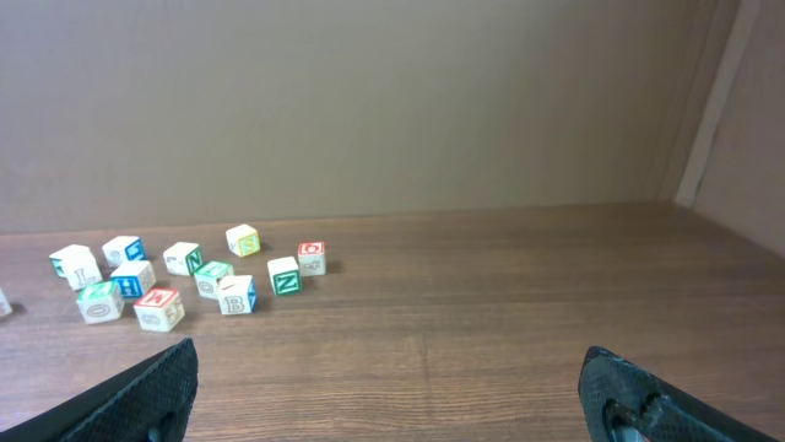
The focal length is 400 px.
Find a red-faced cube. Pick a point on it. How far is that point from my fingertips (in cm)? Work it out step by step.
Where the fingertips would meet: at (387, 366), depth ≈ 9.5 cm
Red-faced cube: at (160, 308), depth ≈ 38.3 cm
Ahead = object depth − fingertip depth = 38.3 − 9.5 = 28.8 cm
Right of the fingertips ≈ -22.1 cm
Down from the fingertips ≈ 5.1 cm
Total distance = √(ahead² + right² + down²) = √(28.8² + (-22.1)² + 5.1²) = 36.7 cm
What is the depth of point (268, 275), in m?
0.48
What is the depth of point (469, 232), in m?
0.58
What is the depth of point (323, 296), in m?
0.44
